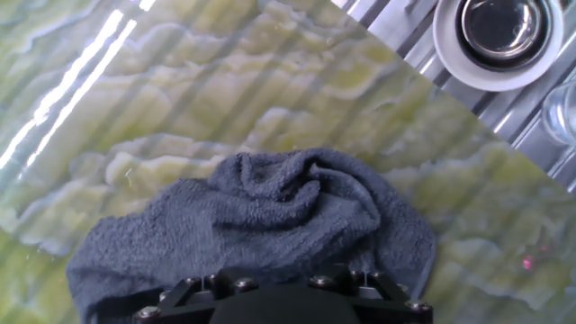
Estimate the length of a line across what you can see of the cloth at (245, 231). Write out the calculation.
Actual size ~ 25.2 cm
Edges: (81, 244), (422, 218)
Apparent size = sqrt((422 - 81)**2 + (244 - 218)**2) = 342 px
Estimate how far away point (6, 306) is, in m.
0.362
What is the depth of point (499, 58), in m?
0.328
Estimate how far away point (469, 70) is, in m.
0.327
